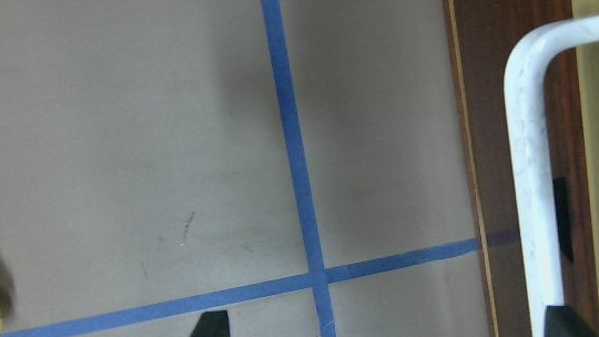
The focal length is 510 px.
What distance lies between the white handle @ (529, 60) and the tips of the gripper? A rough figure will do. The fingertips are 9 centimeters from the white handle @ (529, 60).
